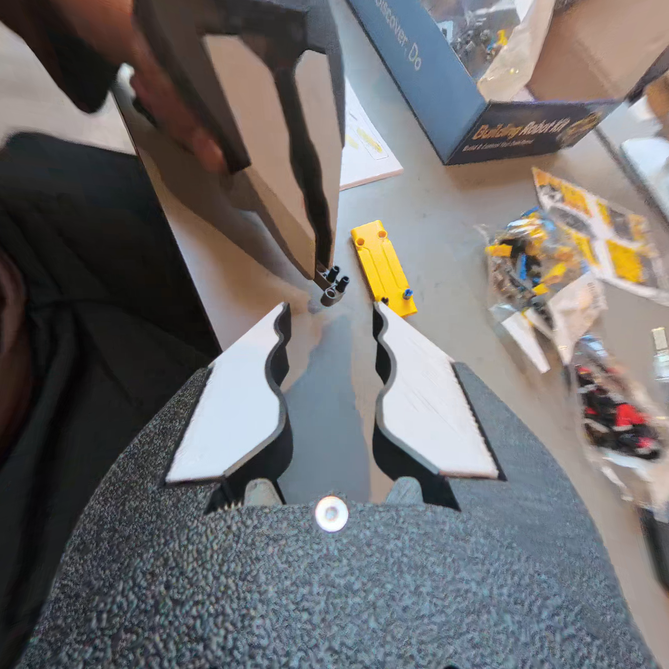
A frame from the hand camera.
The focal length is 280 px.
Q: From this vantage point, how far off is pixel x=529, y=348 in inches? Format: JSON
A: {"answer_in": 8.4}
Q: how far is it pixel x=46, y=121 to pixel x=655, y=184
Use inches. Format: JSON
A: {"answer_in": 58.0}
Q: Who is nearer to the camera, pixel x=422, y=65 or pixel x=46, y=121? Format: JSON
A: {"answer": "pixel x=422, y=65"}
Q: Could you check if pixel x=655, y=184 is closer to the camera than 30 inches? Format: JSON
A: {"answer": true}
Q: Along the viewing direction, how far away is pixel x=148, y=271 in inches? Format: JSON
A: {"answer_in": 10.8}
Q: I need the depth offset of pixel x=9, y=225 relative to pixel x=265, y=208, please. Use inches. Format: JSON
A: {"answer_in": 3.8}
